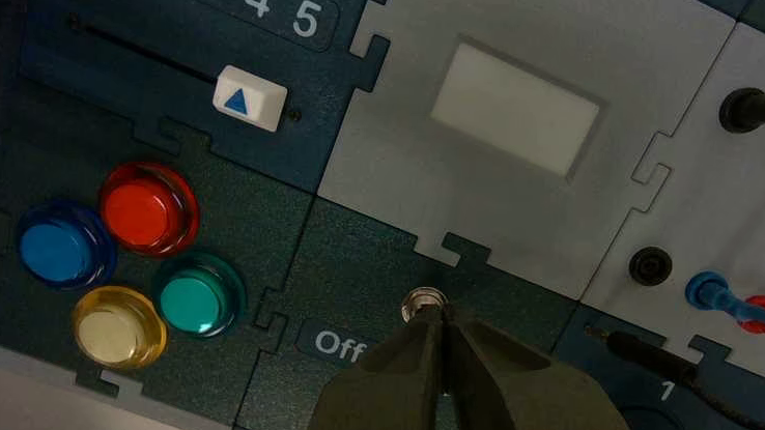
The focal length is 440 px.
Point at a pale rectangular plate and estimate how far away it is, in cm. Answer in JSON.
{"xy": [515, 108], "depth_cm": 14.3}
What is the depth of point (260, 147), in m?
0.146
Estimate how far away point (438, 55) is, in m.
0.139
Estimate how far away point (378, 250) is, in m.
0.156
